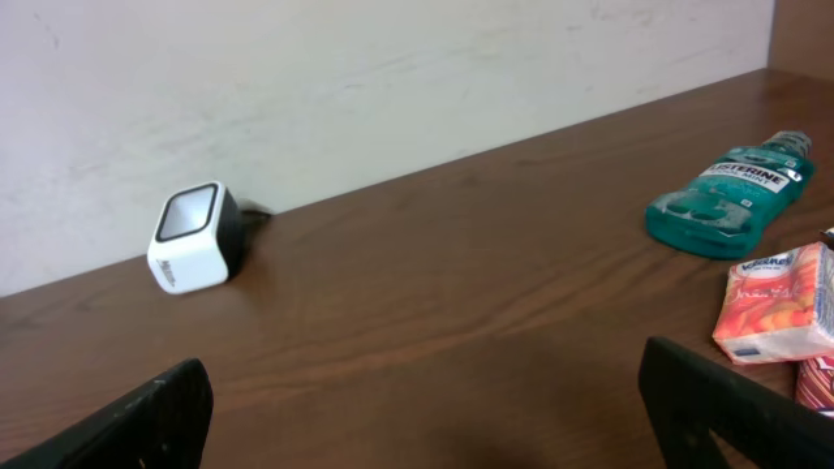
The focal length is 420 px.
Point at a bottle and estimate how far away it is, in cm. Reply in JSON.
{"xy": [730, 196], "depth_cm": 32.3}
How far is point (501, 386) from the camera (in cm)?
28.2
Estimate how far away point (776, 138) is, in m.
0.379
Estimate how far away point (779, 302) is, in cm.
23.5
